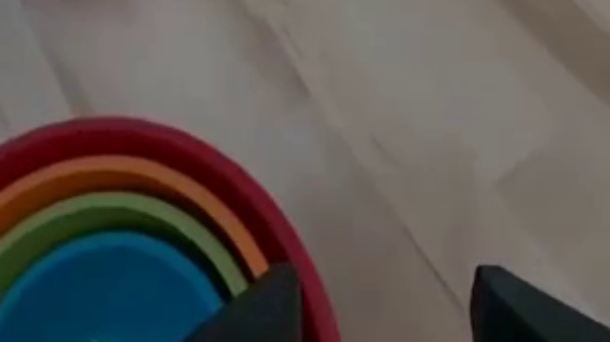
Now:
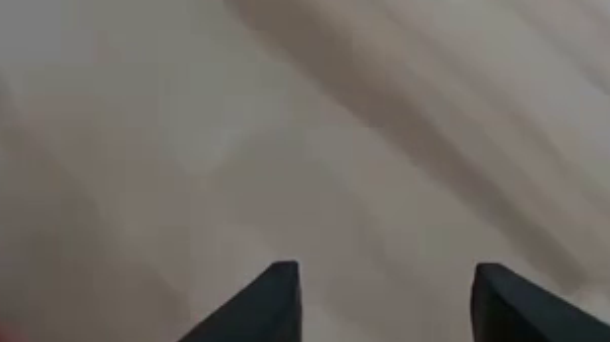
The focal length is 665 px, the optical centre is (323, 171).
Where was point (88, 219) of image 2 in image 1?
[379, 208]
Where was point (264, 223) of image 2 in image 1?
[548, 229]
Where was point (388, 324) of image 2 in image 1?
out of view
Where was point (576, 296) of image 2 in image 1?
out of view
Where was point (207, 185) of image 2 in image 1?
[494, 188]
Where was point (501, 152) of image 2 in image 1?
out of view
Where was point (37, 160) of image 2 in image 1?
[338, 153]
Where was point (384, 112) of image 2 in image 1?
out of view
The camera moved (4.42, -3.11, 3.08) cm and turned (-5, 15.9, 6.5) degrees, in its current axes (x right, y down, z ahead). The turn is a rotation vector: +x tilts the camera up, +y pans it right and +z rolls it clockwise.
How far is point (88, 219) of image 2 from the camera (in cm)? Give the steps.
Same point in image 1: (379, 208)
Lens distortion: small
Without the rotation = (379, 208) rotated by (5, -15.9, -6.5) degrees = (194, 154)
Disparity in x = 194 - 88 = 106 px
Pixels from centre = 194 - 323 = -129 px
Depth = (focal length * move right - pixels from centre * move ahead) / disparity = (665 * 4.42 - (-129) * 3.08) / 106 = (2939.3 - (-397.32)) / 106 = 3336.62 / 106 = 31.5 cm
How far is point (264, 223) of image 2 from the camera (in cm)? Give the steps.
Same point in image 1: (548, 229)
Lens distortion: small
Without the rotation = (548, 229) rotated by (5, -15.9, -6.5) degrees = (357, 155)
Disparity in x = 357 - 264 = 93 px
Pixels from centre = 357 - 323 = 34 px
Depth = (focal length * move right - pixels from centre * move ahead) / disparity = (665 * 4.42 - 34 * 3.08) / 93 = (2939.3 - 104.72) / 93 = 2834.58 / 93 = 30.5 cm
